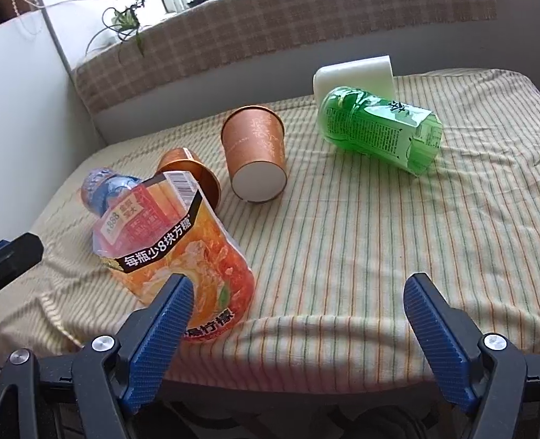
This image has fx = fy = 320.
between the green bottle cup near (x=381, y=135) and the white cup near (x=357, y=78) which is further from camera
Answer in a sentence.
It's the white cup.
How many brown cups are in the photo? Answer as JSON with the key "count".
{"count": 2}
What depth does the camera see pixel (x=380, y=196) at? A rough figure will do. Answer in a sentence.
I'd say 0.27 m.
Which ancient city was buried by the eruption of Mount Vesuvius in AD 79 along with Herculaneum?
Pompeii
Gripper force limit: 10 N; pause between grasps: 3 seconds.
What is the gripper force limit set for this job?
The gripper force limit is 10 N.
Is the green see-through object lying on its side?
Yes, the green see-through object is lying on its side.
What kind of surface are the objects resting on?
Striped fabric, like a bed sheet
